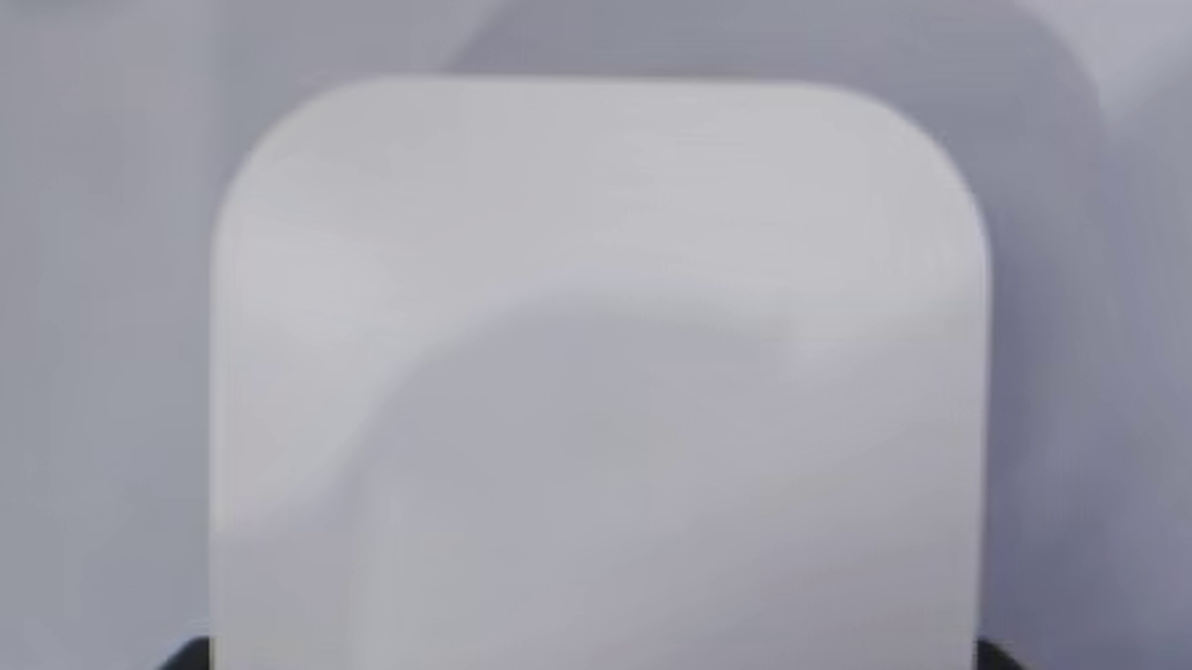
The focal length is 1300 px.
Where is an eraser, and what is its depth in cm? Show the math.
Pixel: (592, 467)
Endpoints: (213, 599), (976, 607)
Size in the image = √((976 − 213)² + (607 − 599)²) = 763 px
Actual size ≈ 6.1 cm
Distance = focal length × actual size ÷ size in the image = 1300 × 6.1 ÷ 763 = 10.4 cm
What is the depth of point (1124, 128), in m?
0.119
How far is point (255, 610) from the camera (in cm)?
10.4
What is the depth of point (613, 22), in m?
0.121
